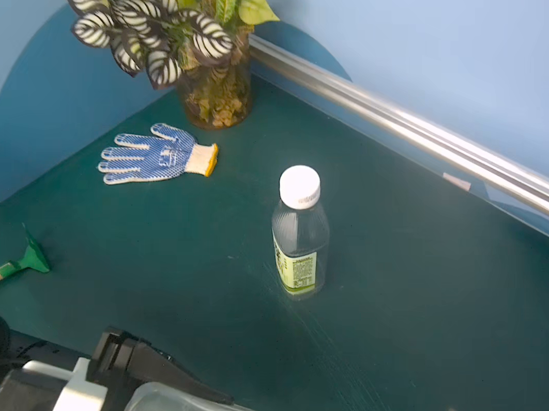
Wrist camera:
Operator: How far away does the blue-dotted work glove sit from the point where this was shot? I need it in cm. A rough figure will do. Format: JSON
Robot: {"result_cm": 66}
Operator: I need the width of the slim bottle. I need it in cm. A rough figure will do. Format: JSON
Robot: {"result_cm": 6}
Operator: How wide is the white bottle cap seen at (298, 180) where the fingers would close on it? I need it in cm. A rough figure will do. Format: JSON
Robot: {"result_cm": 4}
